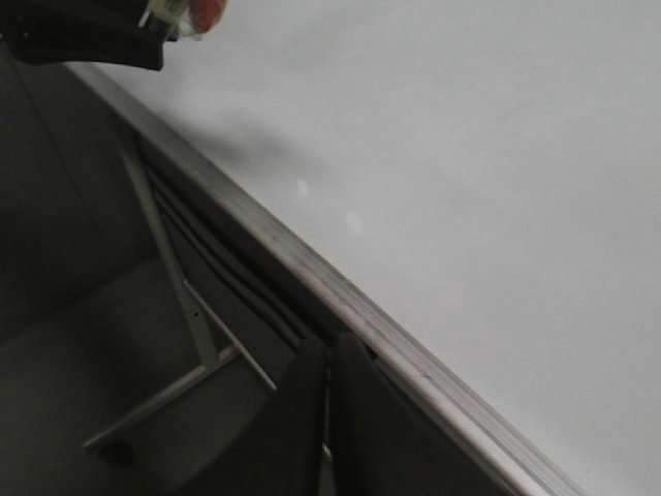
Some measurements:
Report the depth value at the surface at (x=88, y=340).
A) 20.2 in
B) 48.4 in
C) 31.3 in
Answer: B)
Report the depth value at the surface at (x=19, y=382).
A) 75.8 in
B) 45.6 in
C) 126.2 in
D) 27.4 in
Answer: B)
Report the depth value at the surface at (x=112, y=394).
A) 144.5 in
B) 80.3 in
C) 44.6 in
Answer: C)
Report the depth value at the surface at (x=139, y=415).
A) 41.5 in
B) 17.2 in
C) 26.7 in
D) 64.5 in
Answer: A)
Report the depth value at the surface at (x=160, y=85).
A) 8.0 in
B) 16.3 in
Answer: B)
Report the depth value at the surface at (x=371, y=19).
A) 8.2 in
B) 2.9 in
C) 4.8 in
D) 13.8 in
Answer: D)
